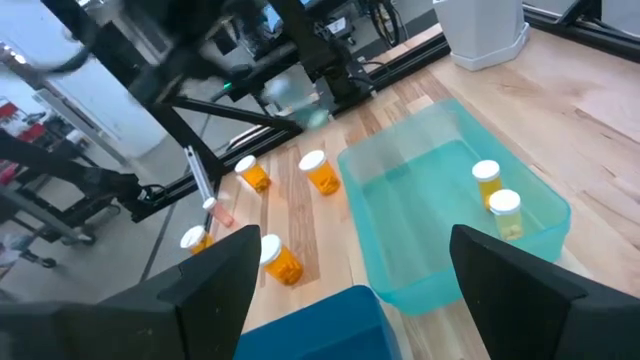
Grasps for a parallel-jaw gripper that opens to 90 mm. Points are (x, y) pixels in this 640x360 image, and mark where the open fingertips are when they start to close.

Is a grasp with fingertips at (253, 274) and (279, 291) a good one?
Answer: No

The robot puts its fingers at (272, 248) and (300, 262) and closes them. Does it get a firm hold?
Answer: Yes

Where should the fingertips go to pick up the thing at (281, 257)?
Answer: [[274, 284], [292, 236]]

